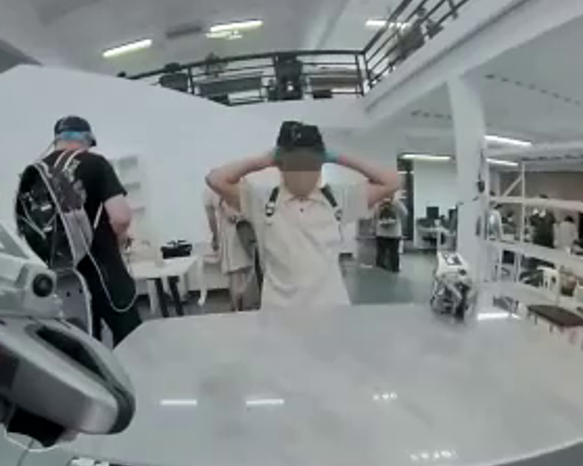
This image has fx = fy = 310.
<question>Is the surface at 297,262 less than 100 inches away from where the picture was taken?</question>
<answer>yes</answer>
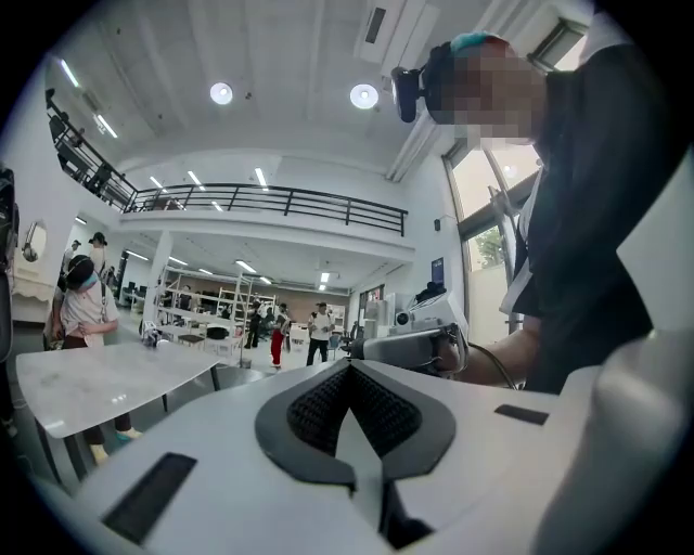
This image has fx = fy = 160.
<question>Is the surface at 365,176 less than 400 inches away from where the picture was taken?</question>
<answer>yes</answer>
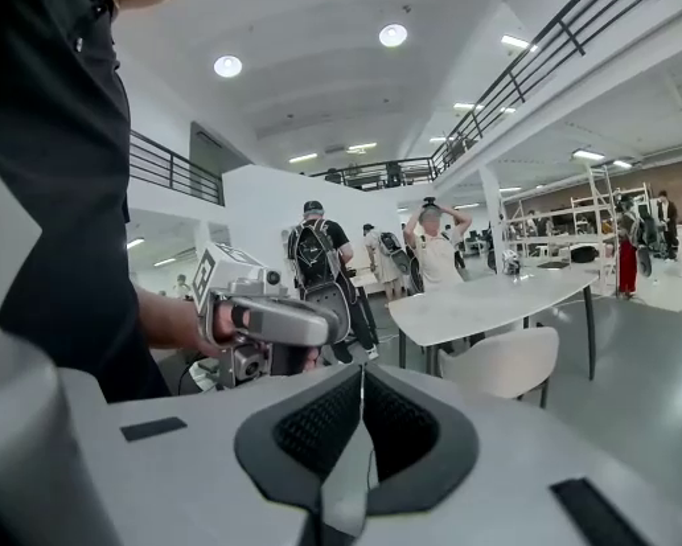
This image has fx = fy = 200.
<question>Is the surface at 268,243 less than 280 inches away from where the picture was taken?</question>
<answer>yes</answer>
